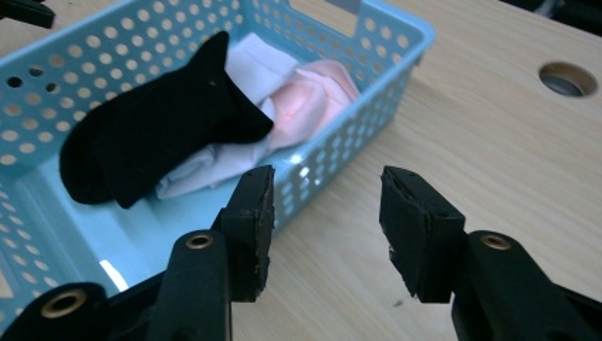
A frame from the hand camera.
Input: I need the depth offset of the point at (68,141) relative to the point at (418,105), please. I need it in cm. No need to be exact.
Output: -4 centimeters
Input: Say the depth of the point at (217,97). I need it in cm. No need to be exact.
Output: 22 centimeters
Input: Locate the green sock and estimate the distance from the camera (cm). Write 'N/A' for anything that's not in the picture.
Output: N/A
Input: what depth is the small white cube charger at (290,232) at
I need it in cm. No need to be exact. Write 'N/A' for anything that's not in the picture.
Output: N/A
